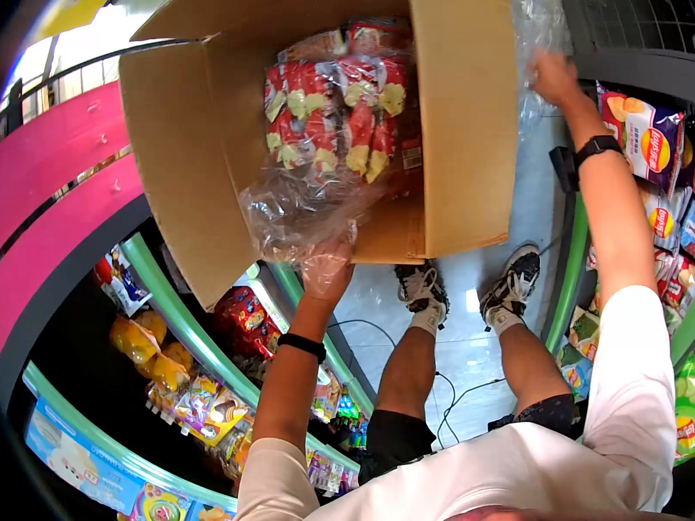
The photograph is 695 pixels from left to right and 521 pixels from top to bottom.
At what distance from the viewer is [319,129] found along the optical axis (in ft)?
1.43

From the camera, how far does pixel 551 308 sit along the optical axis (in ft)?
2.38

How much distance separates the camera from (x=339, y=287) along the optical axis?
461 mm

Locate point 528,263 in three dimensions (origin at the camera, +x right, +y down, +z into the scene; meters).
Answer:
(0.506, 0.010, 0.625)

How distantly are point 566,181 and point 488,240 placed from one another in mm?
172

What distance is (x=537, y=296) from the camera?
0.71 meters

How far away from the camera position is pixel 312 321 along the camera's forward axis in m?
0.44

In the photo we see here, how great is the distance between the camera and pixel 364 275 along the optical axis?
1780mm

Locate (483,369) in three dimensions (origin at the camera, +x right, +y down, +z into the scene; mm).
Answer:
(600, 502, 1020)

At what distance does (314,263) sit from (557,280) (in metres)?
0.77

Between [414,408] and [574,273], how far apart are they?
517 mm

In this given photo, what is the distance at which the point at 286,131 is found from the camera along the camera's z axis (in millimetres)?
471

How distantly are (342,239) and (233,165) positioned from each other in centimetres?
23.6

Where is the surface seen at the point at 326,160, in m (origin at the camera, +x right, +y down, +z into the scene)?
(-0.042, -0.183, 0.467)

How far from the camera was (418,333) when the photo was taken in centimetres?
63.1

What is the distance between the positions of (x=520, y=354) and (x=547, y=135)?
50.6 centimetres

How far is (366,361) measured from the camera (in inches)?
45.91

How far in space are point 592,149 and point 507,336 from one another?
0.49 m
